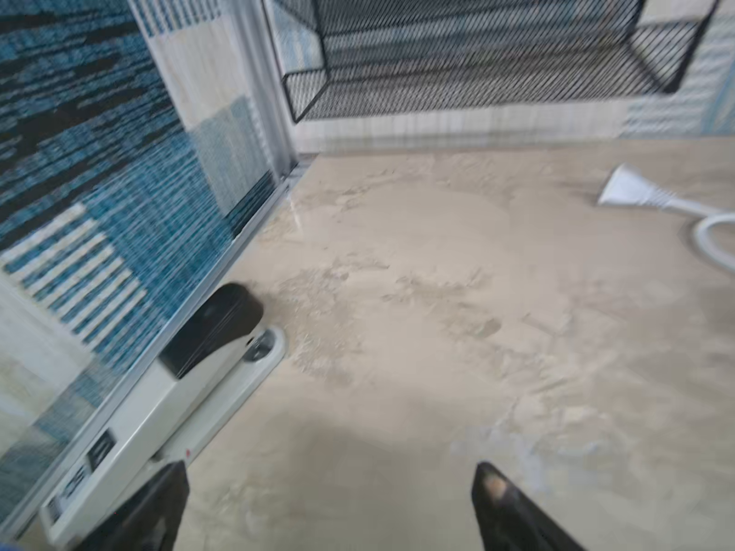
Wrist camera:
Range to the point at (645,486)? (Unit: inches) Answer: The range from the camera to the point at (645,486) is 6.3 in.
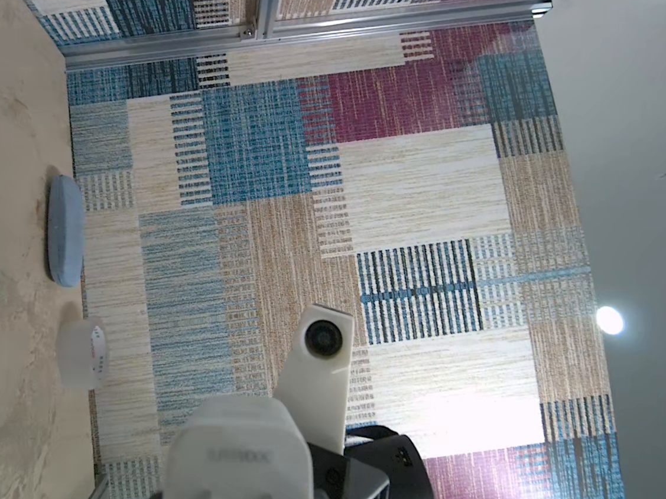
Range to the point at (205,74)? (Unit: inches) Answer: The range from the camera to the point at (205,74) is 28.7 in.
